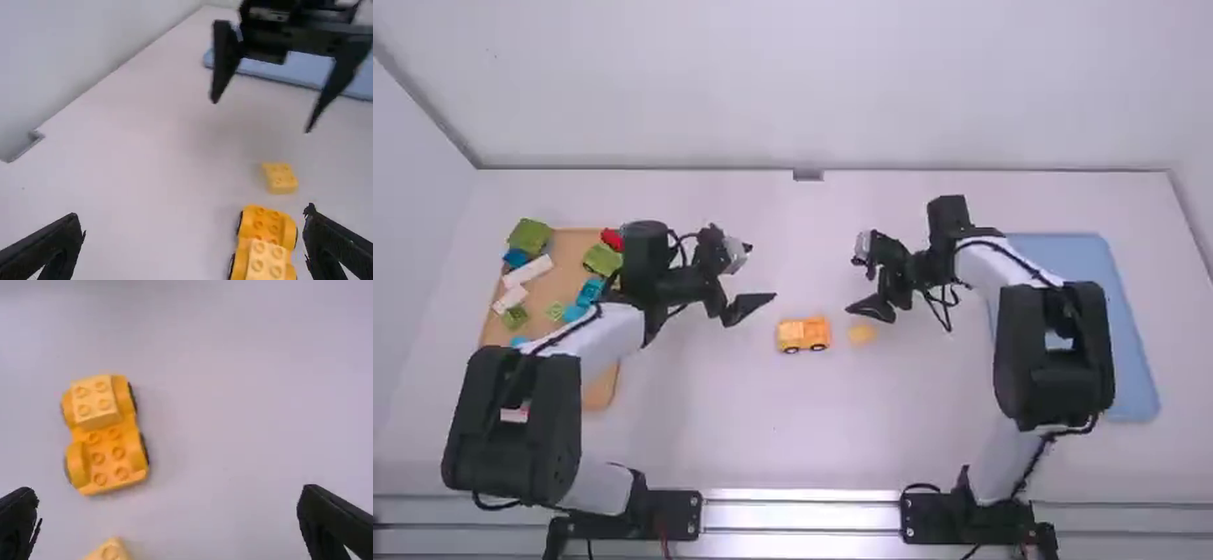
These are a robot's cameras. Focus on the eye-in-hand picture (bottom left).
In order to align with the loose block at pixel x=109, y=553, should the arm translate left or right? left
Along the approach axis only, how far from the fingertips to the pale yellow block at pixel x=96, y=400, in mm? Leave out the unit. 117
How far am I from the car at pixel x=109, y=454, measured at the fingertips, in mm? Leave out the unit. 121
